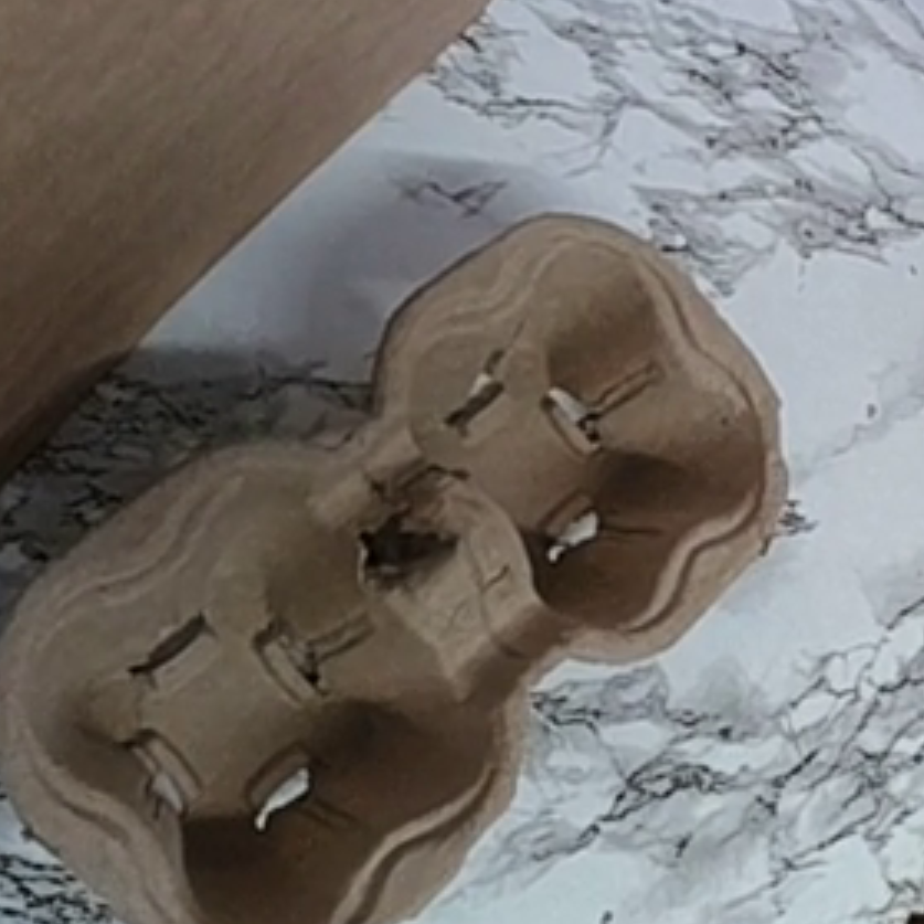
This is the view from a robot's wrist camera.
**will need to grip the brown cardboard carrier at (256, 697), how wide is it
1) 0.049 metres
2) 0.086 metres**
2

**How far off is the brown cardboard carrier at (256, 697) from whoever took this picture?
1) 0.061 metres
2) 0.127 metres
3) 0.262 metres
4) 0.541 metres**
3

